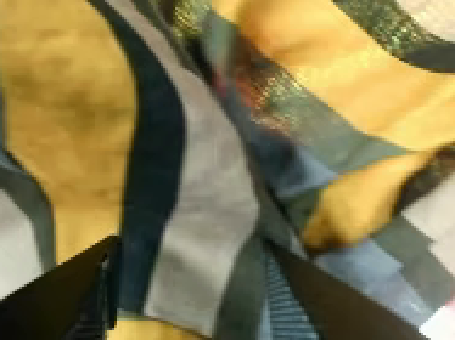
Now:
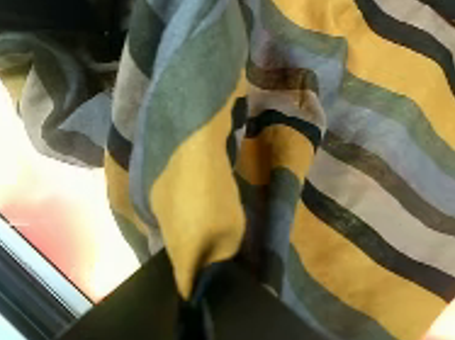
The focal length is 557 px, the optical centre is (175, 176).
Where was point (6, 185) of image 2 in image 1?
out of view
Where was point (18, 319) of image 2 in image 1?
out of view
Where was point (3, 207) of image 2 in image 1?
out of view
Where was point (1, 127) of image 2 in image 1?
out of view
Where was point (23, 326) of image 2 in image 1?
out of view
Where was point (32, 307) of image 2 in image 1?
out of view
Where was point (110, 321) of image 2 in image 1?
on the gripper
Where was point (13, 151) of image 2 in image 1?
out of view
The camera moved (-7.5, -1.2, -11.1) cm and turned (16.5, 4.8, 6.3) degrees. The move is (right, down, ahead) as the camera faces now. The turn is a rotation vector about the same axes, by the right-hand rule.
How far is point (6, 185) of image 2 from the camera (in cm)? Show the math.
In image 1: out of view, so can't triangulate
Depth ≈ 35.4 cm
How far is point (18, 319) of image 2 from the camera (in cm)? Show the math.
In image 1: out of view, so can't triangulate
Depth ≈ 34.9 cm
